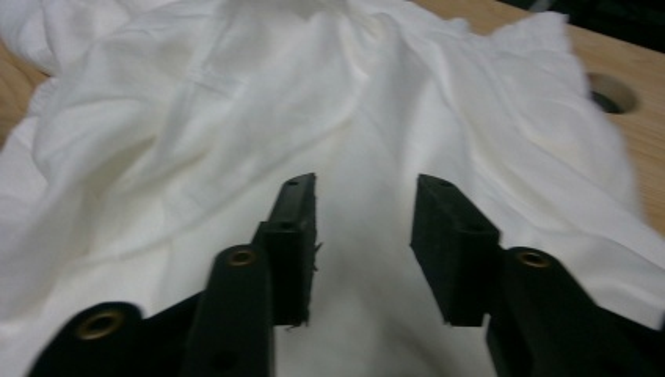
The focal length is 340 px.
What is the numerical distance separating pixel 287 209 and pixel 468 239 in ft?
0.137

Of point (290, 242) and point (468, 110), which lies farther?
point (468, 110)

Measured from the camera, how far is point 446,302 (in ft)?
0.263

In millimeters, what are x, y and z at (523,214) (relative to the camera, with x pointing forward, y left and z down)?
(186, -105, 14)

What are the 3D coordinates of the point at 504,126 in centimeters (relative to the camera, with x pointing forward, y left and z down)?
(21.0, -10.6, -3.8)

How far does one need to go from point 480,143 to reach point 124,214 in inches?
7.96

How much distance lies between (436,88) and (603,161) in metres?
0.106

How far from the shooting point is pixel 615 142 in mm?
203

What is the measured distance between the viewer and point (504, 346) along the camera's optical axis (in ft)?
0.214

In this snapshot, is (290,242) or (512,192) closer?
(290,242)

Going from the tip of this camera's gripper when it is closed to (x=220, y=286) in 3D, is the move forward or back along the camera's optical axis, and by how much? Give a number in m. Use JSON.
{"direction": "back", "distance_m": 0.051}

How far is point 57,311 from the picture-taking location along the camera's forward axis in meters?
0.162

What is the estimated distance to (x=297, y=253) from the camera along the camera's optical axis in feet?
0.246

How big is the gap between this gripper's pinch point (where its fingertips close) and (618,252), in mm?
140

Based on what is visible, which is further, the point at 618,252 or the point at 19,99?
the point at 19,99

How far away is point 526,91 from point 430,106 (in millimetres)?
66

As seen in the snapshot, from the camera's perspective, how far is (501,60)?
0.240m

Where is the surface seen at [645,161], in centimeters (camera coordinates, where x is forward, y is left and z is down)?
(23.1, -21.4, -1.8)

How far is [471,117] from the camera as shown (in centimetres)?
21.7

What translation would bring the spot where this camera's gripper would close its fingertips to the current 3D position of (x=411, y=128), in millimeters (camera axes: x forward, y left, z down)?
(95, -40, -43)

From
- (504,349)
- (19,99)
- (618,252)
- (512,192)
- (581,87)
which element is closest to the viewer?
(504,349)

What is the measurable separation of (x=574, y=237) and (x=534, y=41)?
0.159 meters

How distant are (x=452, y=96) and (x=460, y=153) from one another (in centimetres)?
4.6

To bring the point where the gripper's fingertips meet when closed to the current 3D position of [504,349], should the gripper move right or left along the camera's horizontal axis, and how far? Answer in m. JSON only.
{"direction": "right", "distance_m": 0.024}

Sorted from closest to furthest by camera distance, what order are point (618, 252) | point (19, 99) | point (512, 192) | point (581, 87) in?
point (618, 252) → point (512, 192) → point (581, 87) → point (19, 99)

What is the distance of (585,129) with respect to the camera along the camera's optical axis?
0.204 m

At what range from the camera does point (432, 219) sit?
0.091 metres
